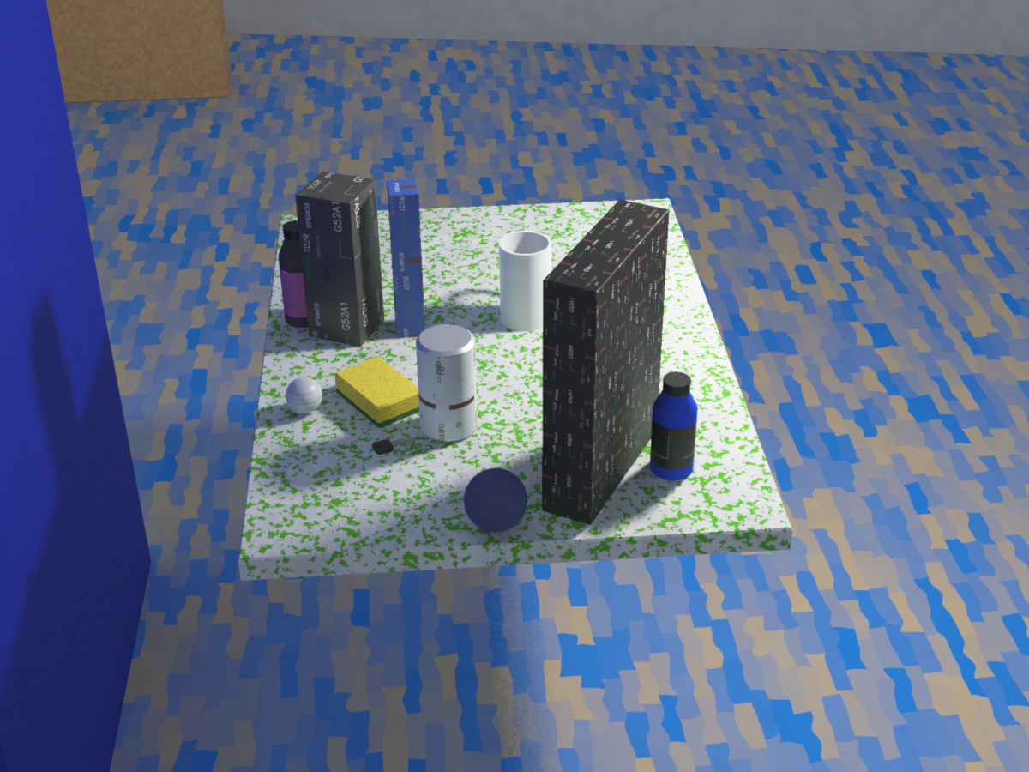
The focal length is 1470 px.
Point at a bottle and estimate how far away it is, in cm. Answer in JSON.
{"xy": [673, 429], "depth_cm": 157.5}
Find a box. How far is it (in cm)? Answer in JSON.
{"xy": [601, 358], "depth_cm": 145.0}
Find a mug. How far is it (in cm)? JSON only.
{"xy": [523, 279], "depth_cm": 183.6}
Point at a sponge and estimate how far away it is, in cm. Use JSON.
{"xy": [378, 391], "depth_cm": 171.3}
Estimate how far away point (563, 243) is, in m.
2.08
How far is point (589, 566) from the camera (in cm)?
249.2
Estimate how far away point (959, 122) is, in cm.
404.1
